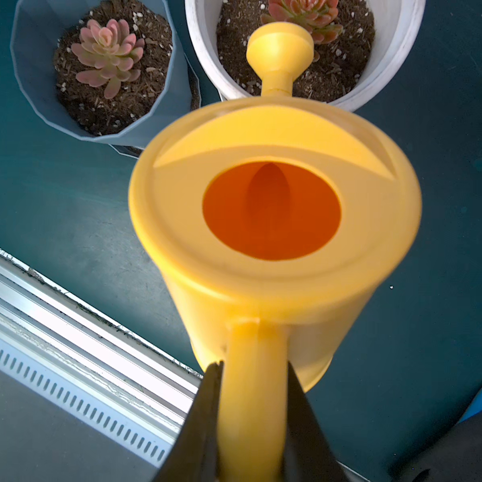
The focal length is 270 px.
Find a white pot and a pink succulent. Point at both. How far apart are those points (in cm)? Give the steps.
White pot: pixel (392, 29), depth ~ 20.8 cm
Pink succulent: pixel (108, 49), depth ~ 23.8 cm
Gap in the image plane ~ 23.4 cm
Depth gap = 23.8 - 20.8 = 3.0 cm
Total distance = sqrt(gap in the image plane**2 + depth gap**2) = sqrt(23.4**2 + 3.0**2) = 23.6 cm
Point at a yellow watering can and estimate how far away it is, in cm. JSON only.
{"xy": [299, 260], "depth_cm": 6.9}
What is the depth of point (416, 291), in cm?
35.0
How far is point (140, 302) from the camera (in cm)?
37.1
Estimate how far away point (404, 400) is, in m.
0.363
